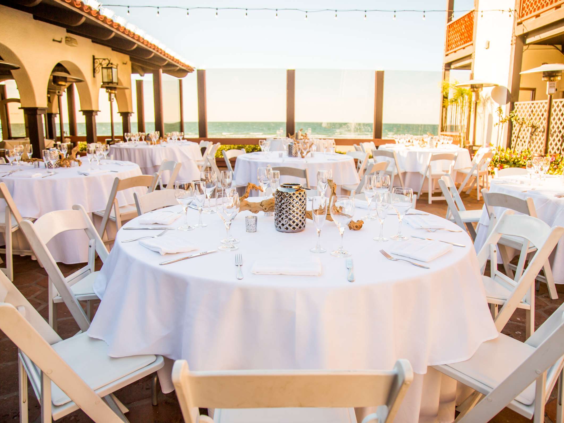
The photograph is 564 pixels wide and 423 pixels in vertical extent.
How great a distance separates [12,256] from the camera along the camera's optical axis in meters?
4.21

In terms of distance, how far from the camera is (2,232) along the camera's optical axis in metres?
3.53

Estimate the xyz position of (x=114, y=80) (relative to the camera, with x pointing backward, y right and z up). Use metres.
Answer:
(-9.07, -3.80, 2.98)

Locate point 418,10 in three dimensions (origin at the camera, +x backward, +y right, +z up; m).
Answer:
(-9.44, 3.28, 4.82)

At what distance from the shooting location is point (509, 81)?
9.87 meters

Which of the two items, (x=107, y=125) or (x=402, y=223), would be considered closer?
(x=402, y=223)

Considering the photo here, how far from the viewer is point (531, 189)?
11.6ft

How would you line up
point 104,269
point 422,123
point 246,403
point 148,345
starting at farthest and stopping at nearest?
1. point 422,123
2. point 104,269
3. point 148,345
4. point 246,403

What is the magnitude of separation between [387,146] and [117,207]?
21.4ft

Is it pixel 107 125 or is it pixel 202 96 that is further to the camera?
pixel 107 125

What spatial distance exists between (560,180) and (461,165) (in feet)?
11.3

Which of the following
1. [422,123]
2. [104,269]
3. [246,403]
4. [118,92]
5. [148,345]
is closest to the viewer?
[246,403]

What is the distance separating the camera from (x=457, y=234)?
1955 millimetres

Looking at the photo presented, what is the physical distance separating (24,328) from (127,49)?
33.5 feet

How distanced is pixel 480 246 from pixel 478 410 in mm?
2758

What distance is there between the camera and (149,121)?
45.0 meters

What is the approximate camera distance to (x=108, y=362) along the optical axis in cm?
151

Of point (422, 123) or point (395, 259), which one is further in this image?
point (422, 123)

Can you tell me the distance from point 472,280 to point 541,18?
9.70m

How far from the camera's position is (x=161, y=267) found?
152cm

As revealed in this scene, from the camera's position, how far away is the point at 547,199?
324cm

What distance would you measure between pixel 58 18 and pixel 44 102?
5.56 ft

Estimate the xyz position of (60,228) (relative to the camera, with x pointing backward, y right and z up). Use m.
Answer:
(-2.10, -1.16, -0.09)
